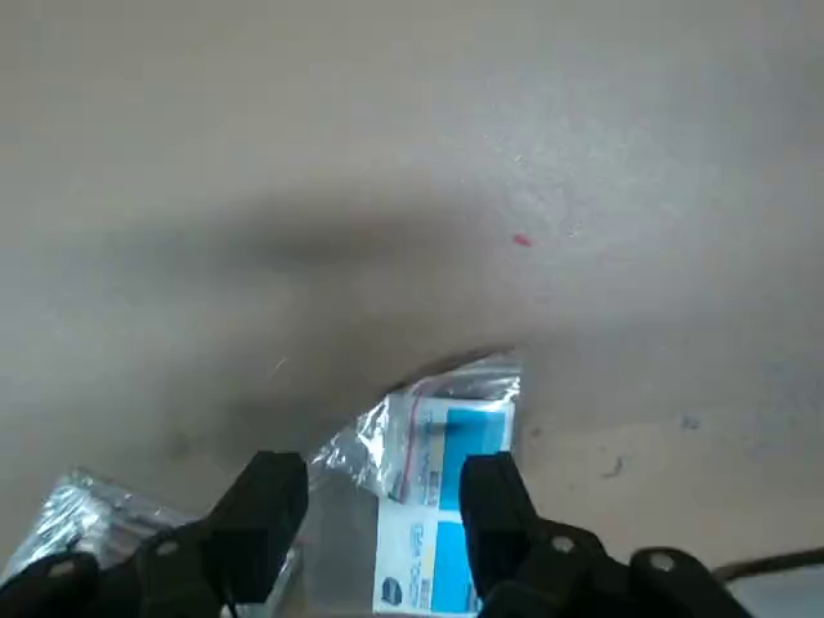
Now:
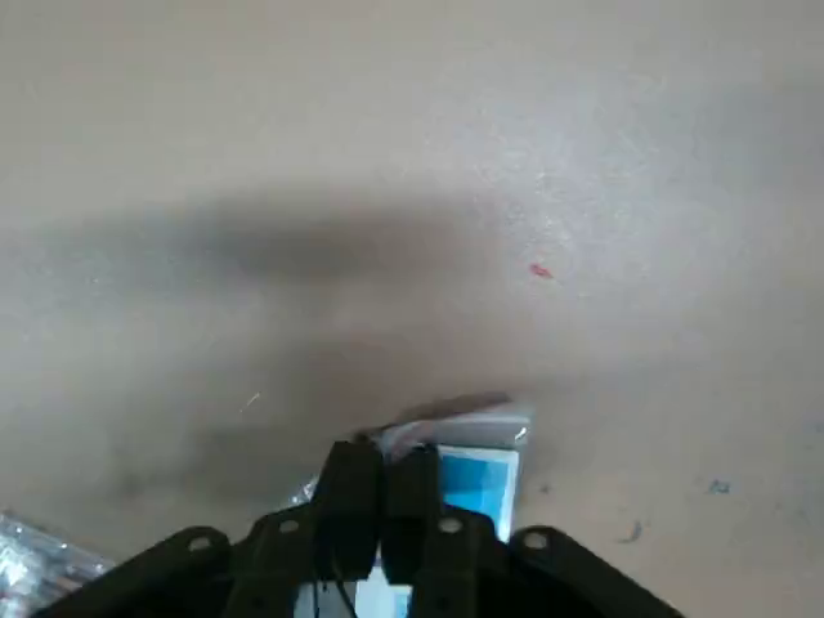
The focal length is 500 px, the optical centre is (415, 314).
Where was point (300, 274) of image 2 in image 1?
[317, 254]
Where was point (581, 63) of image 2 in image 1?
[551, 59]
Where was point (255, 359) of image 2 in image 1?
[282, 329]
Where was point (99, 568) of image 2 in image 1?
[157, 515]
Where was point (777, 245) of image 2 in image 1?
[731, 209]
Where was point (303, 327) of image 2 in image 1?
[321, 300]
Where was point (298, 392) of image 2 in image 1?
[319, 356]
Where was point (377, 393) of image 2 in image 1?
[388, 354]
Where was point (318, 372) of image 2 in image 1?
[336, 338]
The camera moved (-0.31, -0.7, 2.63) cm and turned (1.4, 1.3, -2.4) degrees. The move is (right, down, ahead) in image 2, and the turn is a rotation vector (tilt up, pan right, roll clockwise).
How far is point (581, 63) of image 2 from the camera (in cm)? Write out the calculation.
In image 1: (551, 59)
Lens distortion: small
Without the rotation = (551, 59) rotated by (-1.4, -1.3, 2.4) degrees = (547, 81)
Parallax in x = 547 - 581 = -34 px
Pixels from centre = 547 - 415 = 132 px
Depth = (focal length * move right - pixels from centre * move ahead) / parallax = (500 * (-0.31) - 132 * 2.63) / (-34) = (-155 - 347.16) / (-34) = -502.16 / (-34) = 14.8 cm
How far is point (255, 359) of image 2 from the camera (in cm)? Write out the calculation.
In image 1: (282, 329)
Lens distortion: small
Without the rotation = (282, 329) rotated by (-1.4, -1.3, 2.4) degrees = (269, 336)
Parallax in y = 336 - 359 = -23 px
Pixels from centre = 336 - 314 = 22 px
Depth = (focal length * move down - pixels from centre * move ahead) / parallax = (500 * (-0.7) - 22 * 2.63) / (-23) = (-350 - 57.86) / (-23) = -407.86 / (-23) = 17.7 cm
